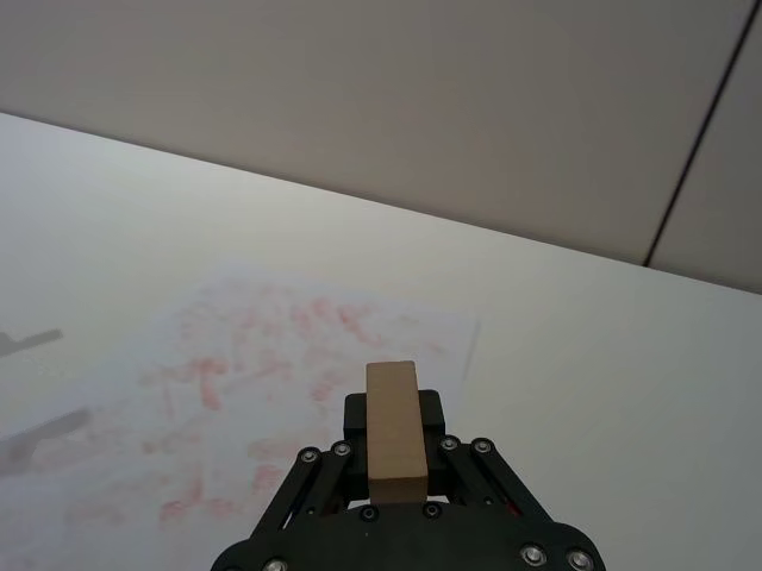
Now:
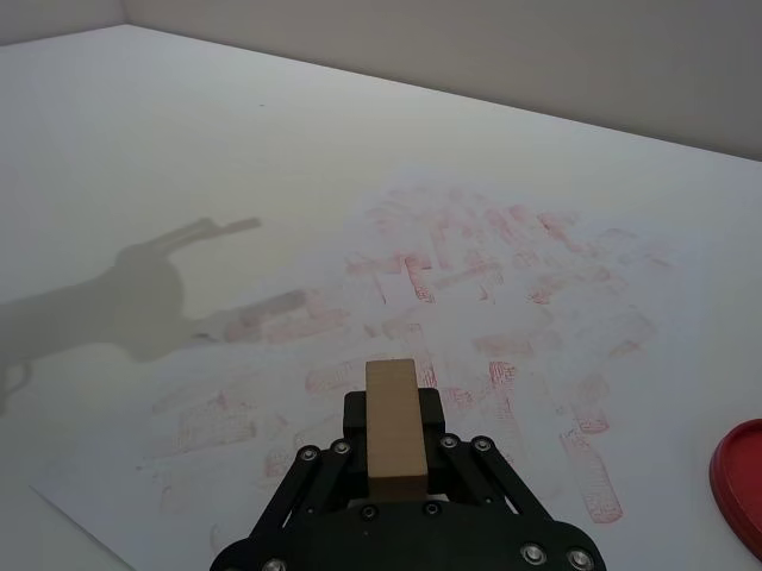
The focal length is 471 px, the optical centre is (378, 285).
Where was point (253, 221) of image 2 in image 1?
[53, 334]
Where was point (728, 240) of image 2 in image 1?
[495, 322]
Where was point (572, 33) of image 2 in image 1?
[380, 135]
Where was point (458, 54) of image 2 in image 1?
[291, 148]
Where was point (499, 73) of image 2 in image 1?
[327, 165]
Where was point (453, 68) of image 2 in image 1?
[287, 160]
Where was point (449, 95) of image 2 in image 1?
[286, 184]
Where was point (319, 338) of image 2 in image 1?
[92, 461]
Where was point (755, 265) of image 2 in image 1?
[511, 344]
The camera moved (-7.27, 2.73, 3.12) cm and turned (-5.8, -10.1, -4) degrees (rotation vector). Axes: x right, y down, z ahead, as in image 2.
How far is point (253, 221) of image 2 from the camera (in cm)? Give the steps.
In image 1: (53, 334)
Lens distortion: small
Corrected for the turn = (53, 334) rotated by (5.8, 10.1, 4) degrees = (163, 266)
Shift in x = 163 - 253 = -90 px
Pixels from centre = 163 - 378 = -215 px
Depth = (focal length * move right - pixels from centre * move ahead) / shift = (471 * (-7.27) - (-215) * 3.12) / (-90) = (-3424.17 - (-670.8)) / (-90) = -2753.37 / (-90) = 30.6 cm
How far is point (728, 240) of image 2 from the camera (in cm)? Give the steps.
In image 1: (495, 322)
Lens distortion: small
Corrected for the turn = (495, 322) rotated by (5.8, 10.1, 4) degrees = (586, 287)
Shift in x = 586 - 728 = -142 px
Pixels from centre = 586 - 378 = 208 px
Depth = (focal length * move right - pixels from centre * move ahead) / shift = (471 * (-7.27) - 208 * 3.12) / (-142) = (-3424.17 - 648.96) / (-142) = -4073.13 / (-142) = 28.7 cm
